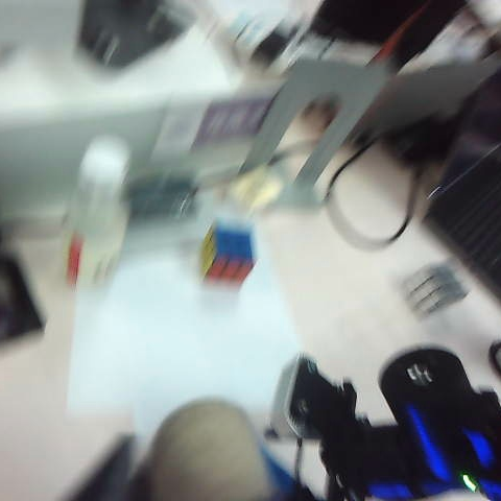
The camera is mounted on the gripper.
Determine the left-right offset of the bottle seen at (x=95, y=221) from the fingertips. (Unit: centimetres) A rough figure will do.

left: 12cm

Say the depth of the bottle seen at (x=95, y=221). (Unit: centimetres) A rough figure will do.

48cm

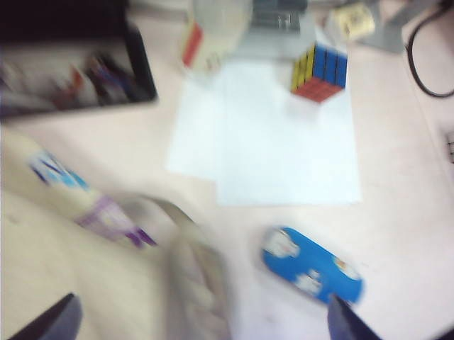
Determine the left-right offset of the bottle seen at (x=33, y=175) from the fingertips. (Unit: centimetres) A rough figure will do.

left: 19cm

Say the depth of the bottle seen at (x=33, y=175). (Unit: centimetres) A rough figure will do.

31cm

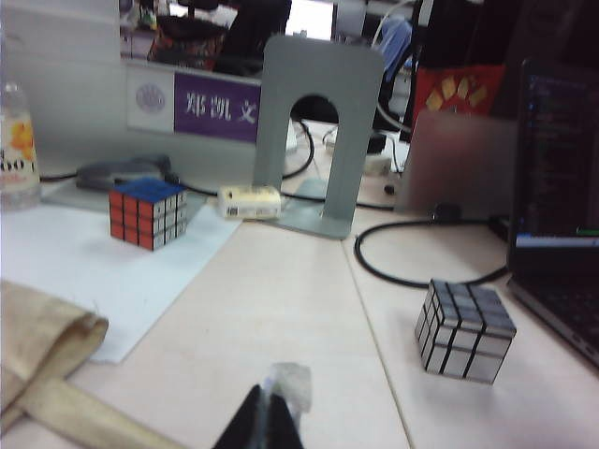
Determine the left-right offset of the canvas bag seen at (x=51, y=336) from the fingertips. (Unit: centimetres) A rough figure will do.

left: 17cm

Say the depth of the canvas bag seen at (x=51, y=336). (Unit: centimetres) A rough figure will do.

29cm

